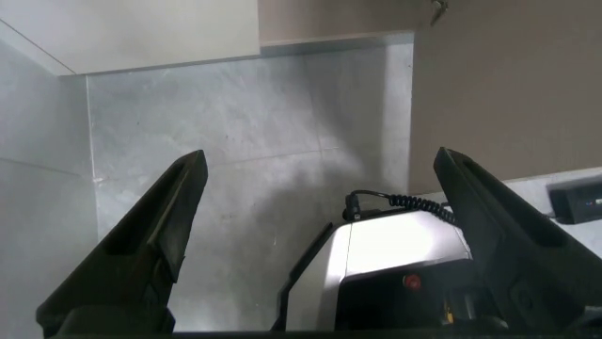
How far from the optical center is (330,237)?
524 millimetres

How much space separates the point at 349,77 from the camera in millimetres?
835

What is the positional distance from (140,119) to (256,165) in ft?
1.014

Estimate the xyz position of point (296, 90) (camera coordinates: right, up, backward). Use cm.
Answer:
(-0.3, 21.8, -81.7)

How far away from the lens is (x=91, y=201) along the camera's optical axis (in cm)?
71.7

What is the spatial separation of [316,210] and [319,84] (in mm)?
336

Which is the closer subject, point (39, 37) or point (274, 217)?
point (39, 37)

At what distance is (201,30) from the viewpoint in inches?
22.98

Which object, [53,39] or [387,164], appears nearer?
[53,39]

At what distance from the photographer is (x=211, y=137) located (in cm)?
78.0

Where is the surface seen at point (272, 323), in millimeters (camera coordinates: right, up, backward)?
(-61, -358, -731)

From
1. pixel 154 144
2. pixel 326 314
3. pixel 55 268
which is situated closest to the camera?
pixel 326 314

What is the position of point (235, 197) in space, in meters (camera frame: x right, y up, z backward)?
(-0.155, -0.060, -0.765)

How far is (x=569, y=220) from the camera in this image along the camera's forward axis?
0.798 metres

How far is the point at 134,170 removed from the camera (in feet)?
2.466

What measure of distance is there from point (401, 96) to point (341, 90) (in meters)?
0.166

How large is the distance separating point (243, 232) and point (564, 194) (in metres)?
0.853

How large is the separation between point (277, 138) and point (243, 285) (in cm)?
37.2

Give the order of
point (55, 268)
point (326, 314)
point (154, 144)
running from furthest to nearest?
point (154, 144)
point (55, 268)
point (326, 314)

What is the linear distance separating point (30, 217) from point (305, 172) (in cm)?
55.9

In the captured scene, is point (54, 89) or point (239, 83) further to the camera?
point (239, 83)

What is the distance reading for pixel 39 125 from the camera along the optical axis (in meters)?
0.589

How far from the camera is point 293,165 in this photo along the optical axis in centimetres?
78.9
